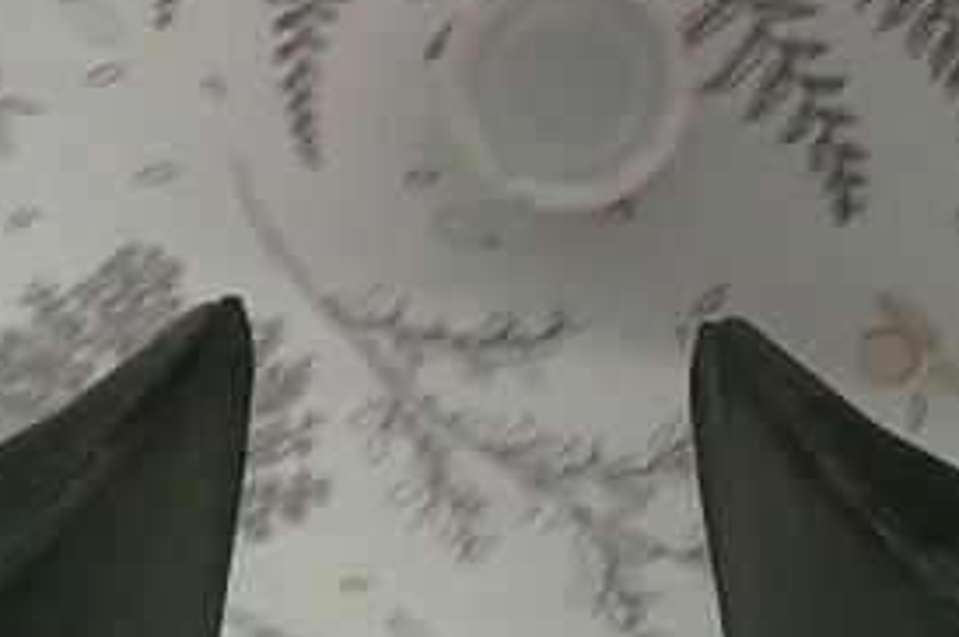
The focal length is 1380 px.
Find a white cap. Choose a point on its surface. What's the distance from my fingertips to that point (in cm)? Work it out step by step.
Where the fingertips would meet: at (470, 343), depth ≈ 14.9 cm
White cap: at (561, 68), depth ≈ 17.7 cm
Forward = object depth - fingertip depth = 17.7 - 14.9 = 2.8 cm
Right of the fingertips ≈ 1.1 cm
Down from the fingertips ≈ -3.2 cm
Total distance = √(forward² + right² + down²) = √(2.8² + 1.1² + (-3.2)²) = 4.4 cm
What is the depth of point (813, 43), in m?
0.179
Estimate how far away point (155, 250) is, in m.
0.193
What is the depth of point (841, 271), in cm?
18.2
